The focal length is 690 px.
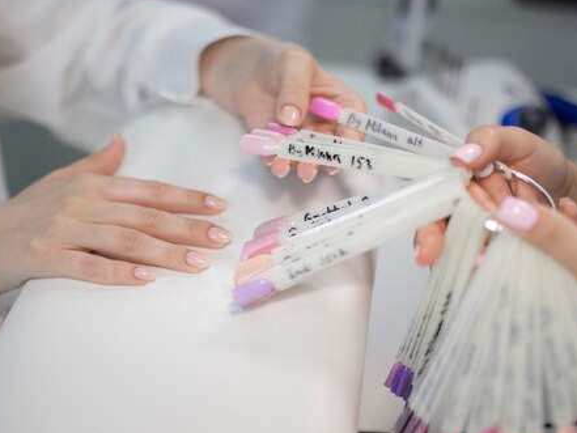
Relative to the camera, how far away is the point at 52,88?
723 millimetres

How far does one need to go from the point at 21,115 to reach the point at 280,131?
0.42 meters

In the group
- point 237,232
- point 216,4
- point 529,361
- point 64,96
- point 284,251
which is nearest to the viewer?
point 529,361

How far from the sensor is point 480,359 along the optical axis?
334 mm

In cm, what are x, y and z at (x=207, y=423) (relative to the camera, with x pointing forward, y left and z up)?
(35, 4, -11)

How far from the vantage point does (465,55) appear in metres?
1.26

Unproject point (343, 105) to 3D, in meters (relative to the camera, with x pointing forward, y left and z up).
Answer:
(0.53, -0.04, 0.09)

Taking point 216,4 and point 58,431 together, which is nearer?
point 58,431

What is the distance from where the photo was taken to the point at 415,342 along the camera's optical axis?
40 centimetres

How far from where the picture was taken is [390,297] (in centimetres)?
55

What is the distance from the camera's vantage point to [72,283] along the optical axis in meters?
0.43

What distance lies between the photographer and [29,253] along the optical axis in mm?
443

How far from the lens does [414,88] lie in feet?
2.73

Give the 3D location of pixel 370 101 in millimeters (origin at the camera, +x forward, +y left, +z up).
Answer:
(849, -103, 143)

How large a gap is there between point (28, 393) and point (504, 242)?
26cm

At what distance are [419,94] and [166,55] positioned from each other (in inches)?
12.5

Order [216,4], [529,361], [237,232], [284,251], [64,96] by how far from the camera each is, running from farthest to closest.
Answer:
[216,4] → [64,96] → [237,232] → [284,251] → [529,361]

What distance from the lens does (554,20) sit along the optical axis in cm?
121

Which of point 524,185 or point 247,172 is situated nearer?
point 524,185

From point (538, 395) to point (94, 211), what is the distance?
0.30 meters

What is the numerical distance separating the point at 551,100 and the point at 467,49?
1.56 ft

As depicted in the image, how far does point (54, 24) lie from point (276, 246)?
457mm

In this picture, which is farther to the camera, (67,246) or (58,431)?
(67,246)
